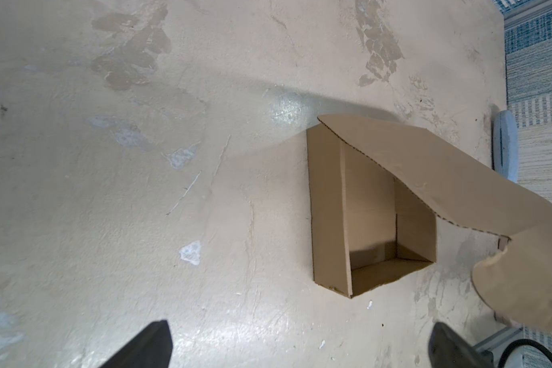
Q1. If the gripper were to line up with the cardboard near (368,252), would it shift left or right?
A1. right

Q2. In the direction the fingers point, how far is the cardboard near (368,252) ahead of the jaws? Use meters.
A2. 0.20

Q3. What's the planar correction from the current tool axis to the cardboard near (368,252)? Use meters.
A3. right 0.09, down 0.13

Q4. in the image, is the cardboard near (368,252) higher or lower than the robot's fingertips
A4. higher

